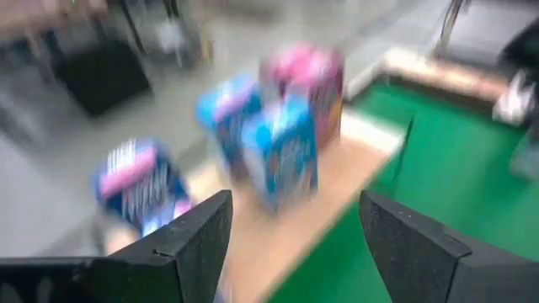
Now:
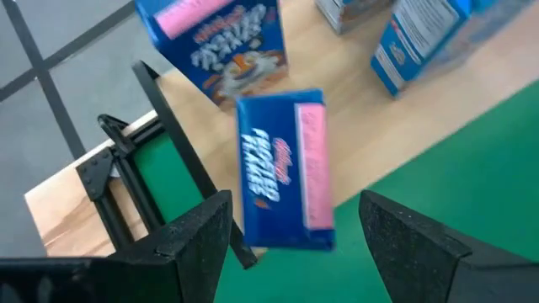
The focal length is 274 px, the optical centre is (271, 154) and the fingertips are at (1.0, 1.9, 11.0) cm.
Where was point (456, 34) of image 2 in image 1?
[269, 164]
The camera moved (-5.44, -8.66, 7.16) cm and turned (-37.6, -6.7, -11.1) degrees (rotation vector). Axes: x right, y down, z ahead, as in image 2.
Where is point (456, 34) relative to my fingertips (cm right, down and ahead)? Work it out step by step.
In image 1: (269, 164)
Lens distortion: small
Without the rotation = (269, 164) rotated by (37.6, 6.7, 11.1) degrees = (324, -38)
Disparity in x = 324 − 456 = -132 px
Pixels from centre = 324 − 271 = 53 px
Depth = (focal length × move right − pixels from centre × move ahead) / disparity = (274 × (-5.44) − 53 × 7.16) / (-132) = (-1490.56 − 379.48) / (-132) = -1870.04 / (-132) = 14.2 cm
Right of the camera = (x − centre x) × depth / focal length = (456 − 271) × 14.2 / 274 = 9.6 cm
Down from the camera = (y − centre y) × depth / focal length = (34 − 154) × 14.2 / 274 = -6.2 cm
Offset = (right, down, depth) − fingertips = (9.6, -6.2, 14.2) − (1.0, 1.9, 11.0) = (8.6, -8.1, 3.2) cm
Would closing now pinch that exact spot? no
